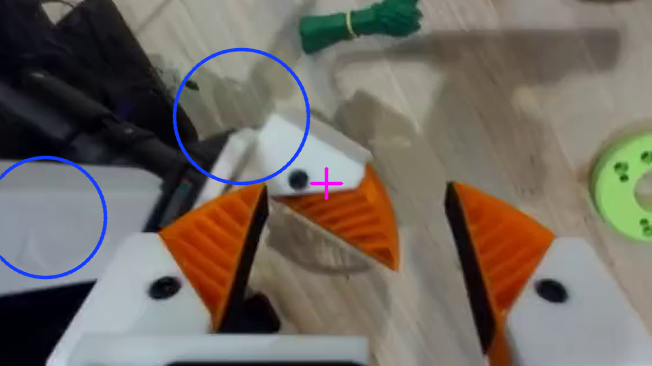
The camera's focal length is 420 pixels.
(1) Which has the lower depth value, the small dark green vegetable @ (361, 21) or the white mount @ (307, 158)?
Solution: The white mount
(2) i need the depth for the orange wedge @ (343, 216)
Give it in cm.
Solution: 21 cm
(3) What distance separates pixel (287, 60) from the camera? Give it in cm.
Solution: 37 cm
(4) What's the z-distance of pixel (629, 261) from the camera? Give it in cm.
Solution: 34 cm
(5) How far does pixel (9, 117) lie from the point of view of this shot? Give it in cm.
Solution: 21 cm
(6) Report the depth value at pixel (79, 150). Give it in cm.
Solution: 22 cm
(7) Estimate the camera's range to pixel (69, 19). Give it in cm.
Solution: 40 cm
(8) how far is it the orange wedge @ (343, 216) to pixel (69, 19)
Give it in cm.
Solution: 35 cm
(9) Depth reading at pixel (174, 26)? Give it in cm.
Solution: 39 cm
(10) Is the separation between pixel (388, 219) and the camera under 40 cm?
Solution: Yes
